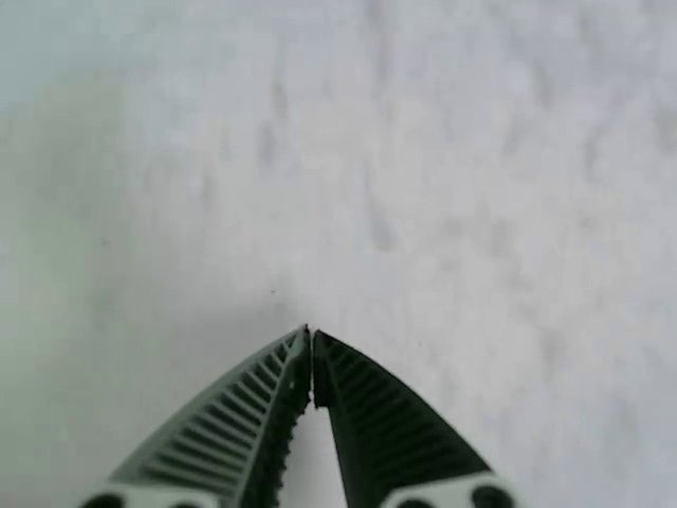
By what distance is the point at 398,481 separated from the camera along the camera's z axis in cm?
8.4

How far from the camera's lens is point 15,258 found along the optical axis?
0.535 feet

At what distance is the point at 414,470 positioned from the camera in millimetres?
87

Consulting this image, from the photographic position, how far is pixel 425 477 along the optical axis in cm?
8.5

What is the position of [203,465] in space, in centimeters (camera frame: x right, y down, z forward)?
(-2.2, 3.8, 8.5)

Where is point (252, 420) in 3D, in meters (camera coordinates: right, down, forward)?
(-0.015, 0.034, 0.096)

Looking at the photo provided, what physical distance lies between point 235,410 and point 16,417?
0.354 ft

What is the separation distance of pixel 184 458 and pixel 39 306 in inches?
4.20

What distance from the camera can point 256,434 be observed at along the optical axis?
0.304 ft

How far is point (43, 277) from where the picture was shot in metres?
0.163

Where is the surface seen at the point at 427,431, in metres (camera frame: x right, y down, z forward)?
(0.020, 0.036, 0.095)

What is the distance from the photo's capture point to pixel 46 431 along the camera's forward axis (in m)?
0.160

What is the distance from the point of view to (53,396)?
160 mm

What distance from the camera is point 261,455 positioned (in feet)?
0.291
